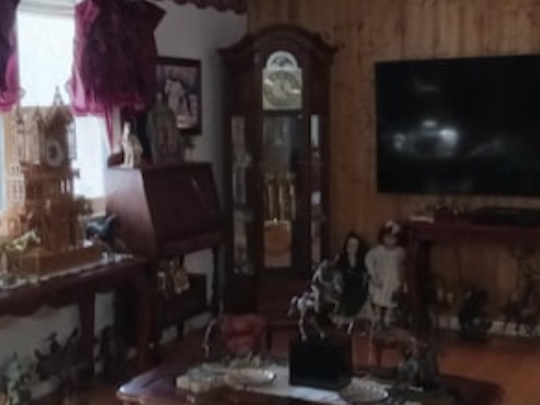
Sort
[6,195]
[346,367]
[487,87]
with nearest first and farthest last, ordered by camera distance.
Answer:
[346,367], [6,195], [487,87]

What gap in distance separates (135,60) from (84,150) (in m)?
0.59

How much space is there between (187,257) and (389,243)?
1.25 m

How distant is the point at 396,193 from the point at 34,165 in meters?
2.47

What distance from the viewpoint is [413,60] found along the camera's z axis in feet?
18.3

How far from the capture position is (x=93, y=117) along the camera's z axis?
4934mm

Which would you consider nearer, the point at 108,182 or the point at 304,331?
the point at 304,331

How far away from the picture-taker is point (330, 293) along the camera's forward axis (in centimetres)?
358

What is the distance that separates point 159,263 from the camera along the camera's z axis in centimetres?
489

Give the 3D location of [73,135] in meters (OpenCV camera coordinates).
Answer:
(-0.97, -0.33, 4.41)

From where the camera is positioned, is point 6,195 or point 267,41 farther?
point 267,41

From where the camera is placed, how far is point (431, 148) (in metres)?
5.52

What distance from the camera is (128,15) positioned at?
475 cm

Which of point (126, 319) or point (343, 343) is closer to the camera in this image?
point (343, 343)

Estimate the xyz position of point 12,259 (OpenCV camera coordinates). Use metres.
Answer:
(-1.15, 0.26, 3.97)

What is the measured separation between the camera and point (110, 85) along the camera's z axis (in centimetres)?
464

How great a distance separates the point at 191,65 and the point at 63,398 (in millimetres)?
2214

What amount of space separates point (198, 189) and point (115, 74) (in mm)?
905

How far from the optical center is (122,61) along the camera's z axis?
185 inches

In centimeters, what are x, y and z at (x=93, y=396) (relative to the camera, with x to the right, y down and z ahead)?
(-88, 97, 445)

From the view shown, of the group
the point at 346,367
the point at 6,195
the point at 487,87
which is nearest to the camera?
the point at 346,367

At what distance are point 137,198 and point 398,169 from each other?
1748mm

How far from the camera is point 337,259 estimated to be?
575cm
